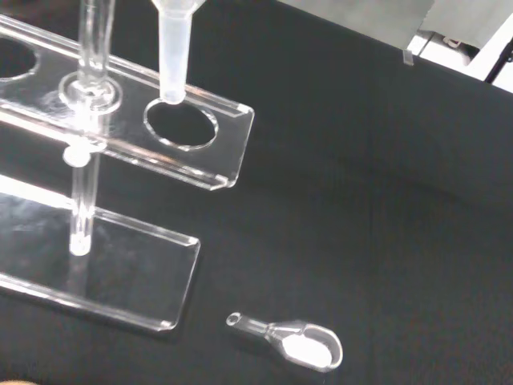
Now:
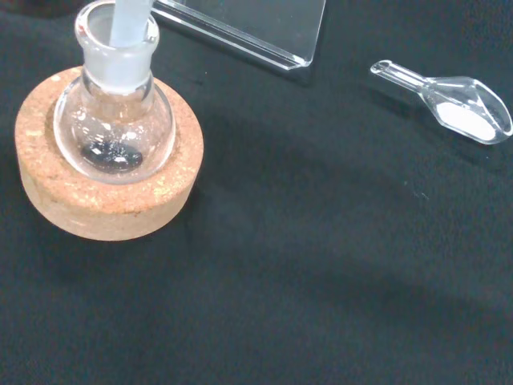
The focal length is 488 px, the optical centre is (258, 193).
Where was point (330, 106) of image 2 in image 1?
[192, 361]
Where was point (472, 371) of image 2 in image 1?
out of view
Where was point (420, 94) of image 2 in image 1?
[266, 337]
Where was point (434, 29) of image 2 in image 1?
[290, 263]
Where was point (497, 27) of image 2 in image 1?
[347, 247]
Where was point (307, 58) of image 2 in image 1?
[173, 321]
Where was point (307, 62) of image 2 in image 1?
[173, 325]
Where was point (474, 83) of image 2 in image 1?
[309, 326]
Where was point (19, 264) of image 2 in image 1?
out of view
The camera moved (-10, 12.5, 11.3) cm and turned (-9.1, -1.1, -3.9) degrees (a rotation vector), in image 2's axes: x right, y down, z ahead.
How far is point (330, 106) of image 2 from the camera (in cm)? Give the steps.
Match in image 1: (192, 361)
Lens distortion: small
With the camera's turn undone = (192, 361) rotated by (9.1, 1.1, 3.9) degrees = (196, 274)
Parallax in y = 274 - 106 = 168 px
Pixels from centre = 274 - 193 = 81 px
Depth = (focal length * move down - pixels from centre * move ahead) / parallax = (488 * 12.5 - 81 * 11.3) / 168 = (6100 - 915.3) / 168 = 5184.7 / 168 = 30.9 cm
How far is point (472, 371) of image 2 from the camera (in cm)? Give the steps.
Match in image 1: out of view, so can't triangulate
Depth ≈ 25.2 cm
